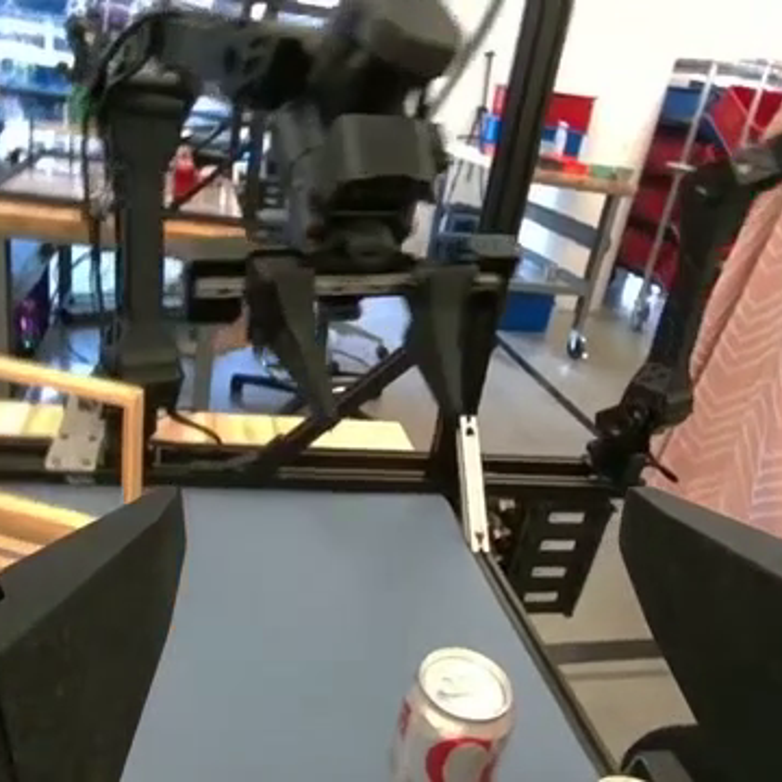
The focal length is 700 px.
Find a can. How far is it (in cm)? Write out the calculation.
Location: (455, 709)
Endpoints: (400, 714), (513, 714)
Size in the image = 513 - 400 = 113 px
Actual size ≈ 5.9 cm
Distance = focal length · actual size / size in the image = 700 · 5.9 / 113 = 36.5 cm
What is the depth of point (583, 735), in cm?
54.2
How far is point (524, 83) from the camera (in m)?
0.623
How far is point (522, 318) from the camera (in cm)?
408.3
